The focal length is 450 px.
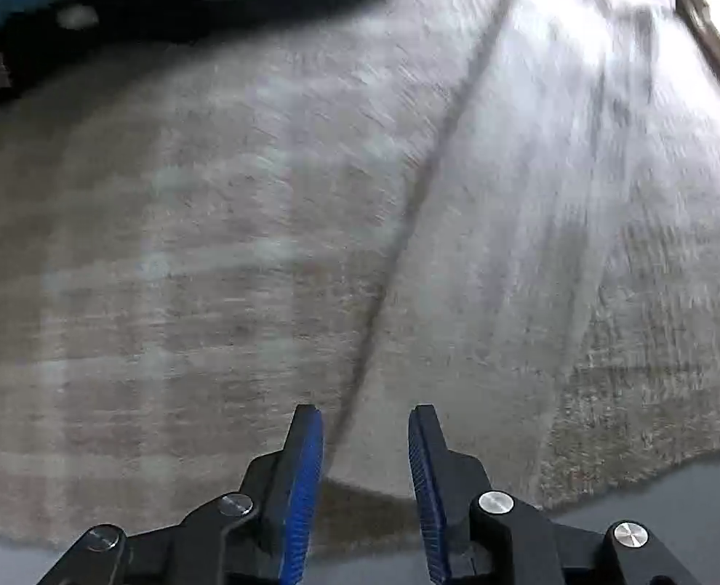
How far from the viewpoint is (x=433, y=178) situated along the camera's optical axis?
178 mm

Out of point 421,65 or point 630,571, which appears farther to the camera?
point 421,65

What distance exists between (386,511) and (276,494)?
3.12 inches

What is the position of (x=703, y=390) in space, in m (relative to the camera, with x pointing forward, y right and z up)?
(0.156, 0.156, -0.044)

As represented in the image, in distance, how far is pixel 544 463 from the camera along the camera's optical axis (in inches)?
5.90

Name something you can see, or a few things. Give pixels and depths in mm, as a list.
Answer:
- blanket (119,244): 173 mm

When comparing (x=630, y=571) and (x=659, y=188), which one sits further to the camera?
(x=659, y=188)

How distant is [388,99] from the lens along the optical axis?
0.622ft

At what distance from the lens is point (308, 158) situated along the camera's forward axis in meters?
0.182

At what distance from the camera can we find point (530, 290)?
166 millimetres

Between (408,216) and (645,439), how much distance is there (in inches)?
5.37

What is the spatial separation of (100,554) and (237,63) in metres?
0.211

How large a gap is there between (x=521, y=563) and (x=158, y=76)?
245 millimetres

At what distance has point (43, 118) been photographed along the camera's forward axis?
193mm

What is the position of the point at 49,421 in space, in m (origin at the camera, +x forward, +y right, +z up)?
(0.153, -0.134, -0.055)

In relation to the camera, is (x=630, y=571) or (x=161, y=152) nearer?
(x=630, y=571)

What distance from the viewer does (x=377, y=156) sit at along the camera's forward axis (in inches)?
7.15

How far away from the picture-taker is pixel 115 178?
18.1cm
